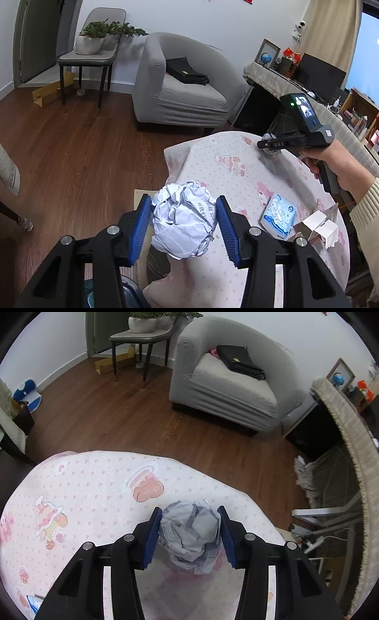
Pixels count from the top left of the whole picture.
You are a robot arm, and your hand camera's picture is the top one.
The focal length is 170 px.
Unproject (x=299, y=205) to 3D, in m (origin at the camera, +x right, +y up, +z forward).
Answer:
(0.230, -0.106, 0.280)

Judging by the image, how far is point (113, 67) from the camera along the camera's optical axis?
1273mm

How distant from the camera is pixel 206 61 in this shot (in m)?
1.216

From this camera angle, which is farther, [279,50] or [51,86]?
[279,50]

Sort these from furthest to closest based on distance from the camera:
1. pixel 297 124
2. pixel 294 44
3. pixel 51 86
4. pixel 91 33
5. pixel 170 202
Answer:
1. pixel 294 44
2. pixel 51 86
3. pixel 91 33
4. pixel 297 124
5. pixel 170 202

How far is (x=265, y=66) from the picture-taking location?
4.736 ft

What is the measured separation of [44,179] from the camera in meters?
0.589

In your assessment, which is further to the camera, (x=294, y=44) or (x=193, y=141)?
(x=294, y=44)

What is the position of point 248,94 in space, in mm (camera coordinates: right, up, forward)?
(563, 565, 1453)

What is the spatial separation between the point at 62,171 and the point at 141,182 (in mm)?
436

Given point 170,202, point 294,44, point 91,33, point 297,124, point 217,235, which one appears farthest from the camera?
point 294,44

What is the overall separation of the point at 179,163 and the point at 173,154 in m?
0.035

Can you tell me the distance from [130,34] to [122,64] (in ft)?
1.203

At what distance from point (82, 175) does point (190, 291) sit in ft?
2.616

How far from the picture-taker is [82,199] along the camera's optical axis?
62.3 centimetres

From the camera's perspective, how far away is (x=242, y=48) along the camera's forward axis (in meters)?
1.363

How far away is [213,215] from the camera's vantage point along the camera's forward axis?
0.112 meters

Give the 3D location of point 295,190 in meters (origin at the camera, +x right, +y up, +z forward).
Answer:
(0.241, -0.081, 0.315)

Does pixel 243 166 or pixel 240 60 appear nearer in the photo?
pixel 243 166

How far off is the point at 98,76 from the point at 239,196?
162.8cm

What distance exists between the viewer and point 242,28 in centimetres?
120.4

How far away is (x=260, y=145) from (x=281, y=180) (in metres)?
0.100

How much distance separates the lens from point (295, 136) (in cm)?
25.6
